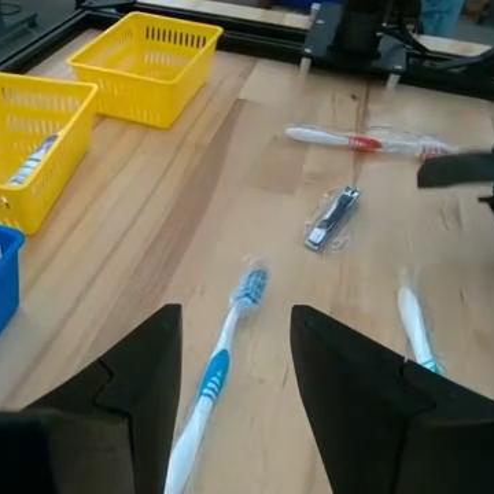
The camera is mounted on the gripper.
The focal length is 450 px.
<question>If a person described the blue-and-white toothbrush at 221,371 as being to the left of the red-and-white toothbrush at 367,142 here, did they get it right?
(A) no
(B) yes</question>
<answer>B</answer>
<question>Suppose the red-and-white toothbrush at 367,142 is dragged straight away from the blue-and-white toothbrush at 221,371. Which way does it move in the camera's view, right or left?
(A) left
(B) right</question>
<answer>B</answer>
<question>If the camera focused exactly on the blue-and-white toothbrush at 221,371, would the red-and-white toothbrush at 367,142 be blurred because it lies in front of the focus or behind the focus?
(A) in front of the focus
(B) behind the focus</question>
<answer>B</answer>
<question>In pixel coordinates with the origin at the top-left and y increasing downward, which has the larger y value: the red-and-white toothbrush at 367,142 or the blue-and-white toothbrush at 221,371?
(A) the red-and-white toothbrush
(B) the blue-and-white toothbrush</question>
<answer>B</answer>
